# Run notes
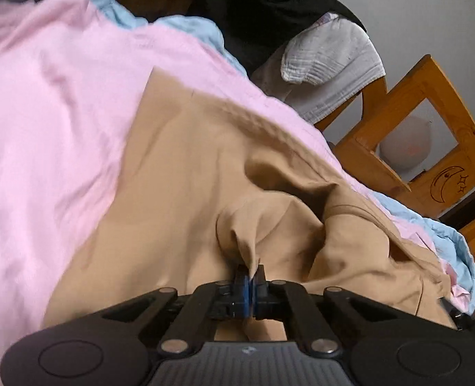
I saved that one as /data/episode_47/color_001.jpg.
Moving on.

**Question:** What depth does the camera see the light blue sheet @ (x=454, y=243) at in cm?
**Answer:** 47.8 cm.

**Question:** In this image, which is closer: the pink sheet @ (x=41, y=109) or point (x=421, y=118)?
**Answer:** The pink sheet @ (x=41, y=109), I think.

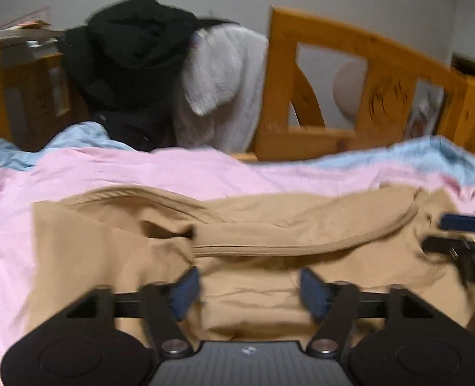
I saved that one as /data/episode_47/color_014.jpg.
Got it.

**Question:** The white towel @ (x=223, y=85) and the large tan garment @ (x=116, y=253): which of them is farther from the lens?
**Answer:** The white towel sits farther back.

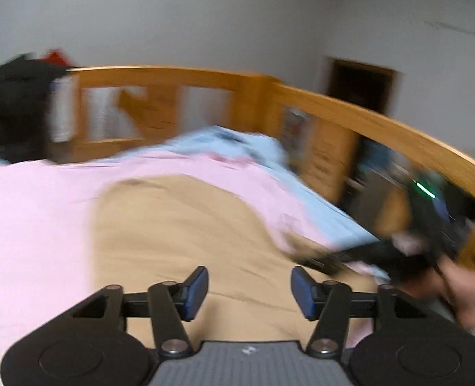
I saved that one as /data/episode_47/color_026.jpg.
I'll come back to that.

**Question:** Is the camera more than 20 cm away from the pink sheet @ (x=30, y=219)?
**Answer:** Yep.

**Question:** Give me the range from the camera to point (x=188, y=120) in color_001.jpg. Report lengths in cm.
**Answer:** Maybe 15.2 cm.

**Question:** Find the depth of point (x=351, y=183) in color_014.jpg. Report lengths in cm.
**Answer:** I'd estimate 35.3 cm.

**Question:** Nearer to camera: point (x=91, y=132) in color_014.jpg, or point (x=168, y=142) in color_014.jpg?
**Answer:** Looks like point (x=91, y=132) in color_014.jpg.

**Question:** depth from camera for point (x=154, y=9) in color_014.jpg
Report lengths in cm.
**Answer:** Around 51.7 cm.

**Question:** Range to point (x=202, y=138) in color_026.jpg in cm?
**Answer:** I'd estimate 76.3 cm.

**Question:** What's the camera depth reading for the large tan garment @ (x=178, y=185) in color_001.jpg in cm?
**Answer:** Somewhere near 12.7 cm.

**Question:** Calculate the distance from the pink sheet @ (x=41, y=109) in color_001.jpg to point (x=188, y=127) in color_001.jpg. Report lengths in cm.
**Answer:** Roughly 10.3 cm.

